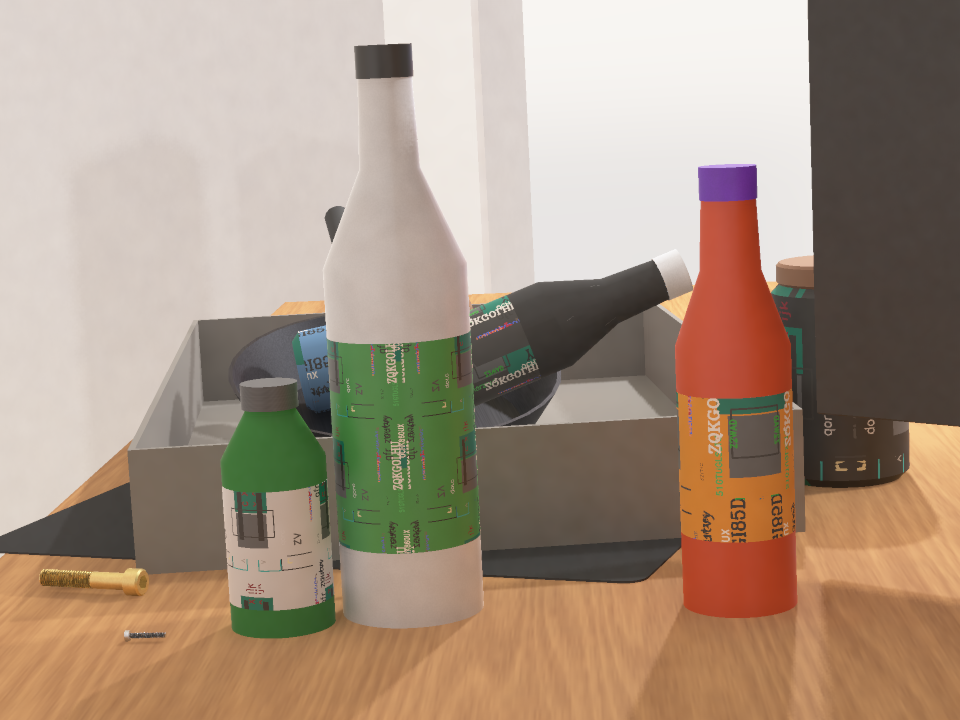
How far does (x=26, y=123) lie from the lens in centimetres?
440.1

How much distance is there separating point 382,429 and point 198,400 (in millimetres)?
706

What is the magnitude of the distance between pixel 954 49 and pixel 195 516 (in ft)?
1.661

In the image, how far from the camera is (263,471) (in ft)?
3.412

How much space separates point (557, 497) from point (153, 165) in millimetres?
3698

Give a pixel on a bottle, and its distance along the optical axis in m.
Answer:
(276, 517), 1.043 m

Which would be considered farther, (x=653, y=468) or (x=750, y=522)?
(x=653, y=468)

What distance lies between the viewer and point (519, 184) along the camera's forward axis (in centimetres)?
632.2

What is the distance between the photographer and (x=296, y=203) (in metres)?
5.286

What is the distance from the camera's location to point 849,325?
3.826 feet

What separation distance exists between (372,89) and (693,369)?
0.716 feet

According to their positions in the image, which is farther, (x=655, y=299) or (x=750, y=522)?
(x=655, y=299)

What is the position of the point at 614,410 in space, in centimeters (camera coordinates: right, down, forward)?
(10.9, 4.1, 164.5)

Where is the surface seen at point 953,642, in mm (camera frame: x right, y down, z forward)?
(230, 137, 990)

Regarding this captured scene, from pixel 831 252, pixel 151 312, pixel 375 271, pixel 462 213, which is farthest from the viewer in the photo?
pixel 151 312

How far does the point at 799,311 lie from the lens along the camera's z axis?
1327mm

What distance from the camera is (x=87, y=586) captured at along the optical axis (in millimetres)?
1158

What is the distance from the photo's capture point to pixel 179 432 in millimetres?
1512
